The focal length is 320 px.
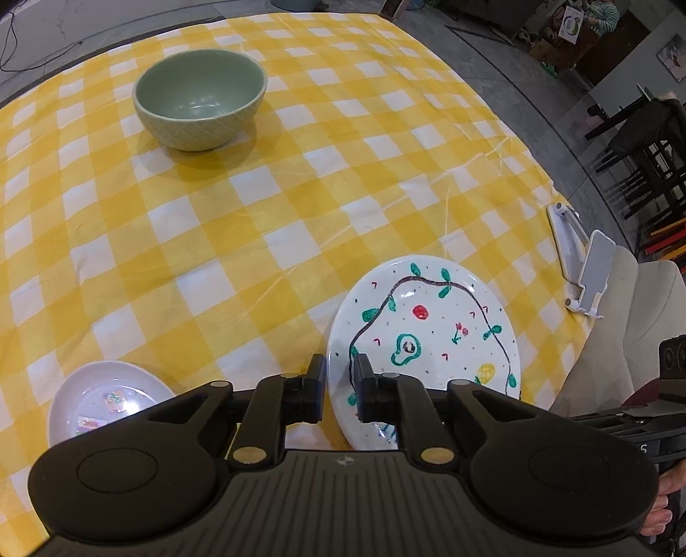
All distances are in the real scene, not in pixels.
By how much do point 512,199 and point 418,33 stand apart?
1658mm

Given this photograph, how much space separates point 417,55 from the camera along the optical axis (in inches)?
14.89

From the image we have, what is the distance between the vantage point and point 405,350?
7.36 inches

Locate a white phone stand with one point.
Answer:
(579, 266)

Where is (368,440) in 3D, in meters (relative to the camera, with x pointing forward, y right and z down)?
(0.155, 0.013, 0.081)

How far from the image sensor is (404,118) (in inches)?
11.71

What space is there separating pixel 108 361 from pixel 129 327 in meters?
0.025

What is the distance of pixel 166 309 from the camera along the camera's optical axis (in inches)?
6.59

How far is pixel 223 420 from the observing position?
0.080 m

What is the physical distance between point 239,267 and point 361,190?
114 millimetres

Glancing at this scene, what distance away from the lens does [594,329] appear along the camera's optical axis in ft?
1.122

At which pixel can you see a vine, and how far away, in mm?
(462, 287), 207 mm

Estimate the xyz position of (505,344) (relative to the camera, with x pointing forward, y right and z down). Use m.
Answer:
(0.201, 0.113, 0.041)

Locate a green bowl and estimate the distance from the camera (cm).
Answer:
[200,97], 20.4 cm

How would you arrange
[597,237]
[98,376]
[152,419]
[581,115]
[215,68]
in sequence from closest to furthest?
[152,419] < [98,376] < [215,68] < [597,237] < [581,115]

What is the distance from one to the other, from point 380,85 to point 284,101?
122 mm

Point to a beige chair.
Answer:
(622, 343)

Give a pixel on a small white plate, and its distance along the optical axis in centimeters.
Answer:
[103,396], 13.4 centimeters

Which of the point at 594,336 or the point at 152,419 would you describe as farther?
the point at 594,336

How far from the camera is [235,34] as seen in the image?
27.5 cm

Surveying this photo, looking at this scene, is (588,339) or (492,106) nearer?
(588,339)

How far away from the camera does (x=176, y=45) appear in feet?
0.799
